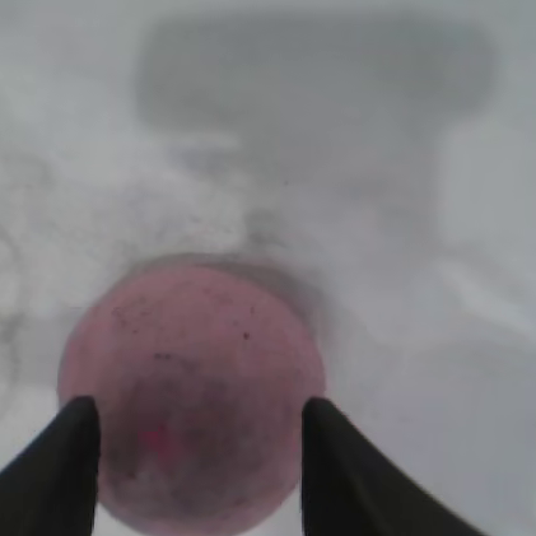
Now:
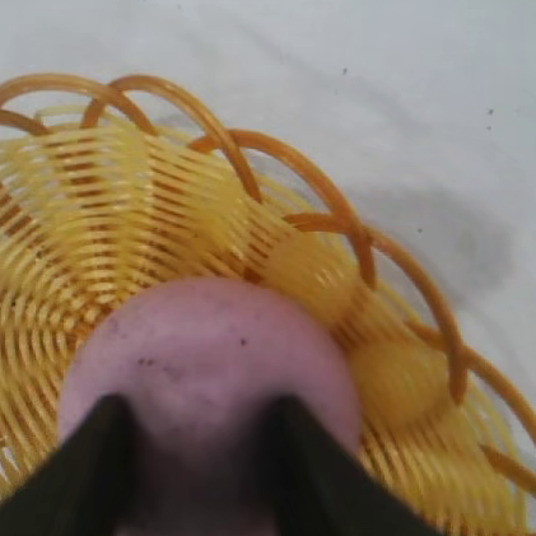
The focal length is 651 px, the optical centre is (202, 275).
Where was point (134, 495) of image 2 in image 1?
on the gripper
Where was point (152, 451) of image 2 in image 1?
on the gripper
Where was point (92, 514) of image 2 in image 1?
on the gripper
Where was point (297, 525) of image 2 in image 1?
on the gripper
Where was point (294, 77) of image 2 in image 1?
out of view
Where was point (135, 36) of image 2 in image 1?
out of view
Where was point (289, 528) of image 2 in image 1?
on the gripper
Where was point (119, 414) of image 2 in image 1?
on the gripper
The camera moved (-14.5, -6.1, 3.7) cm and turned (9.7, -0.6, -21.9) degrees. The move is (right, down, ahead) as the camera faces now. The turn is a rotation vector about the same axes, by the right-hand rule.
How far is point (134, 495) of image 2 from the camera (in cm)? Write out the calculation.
Same point in image 1: it moves with the camera, so can't triangulate
Depth: about 8.8 cm
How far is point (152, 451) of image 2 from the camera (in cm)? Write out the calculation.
Same point in image 1: it moves with the camera, so can't triangulate
Depth: about 10.7 cm
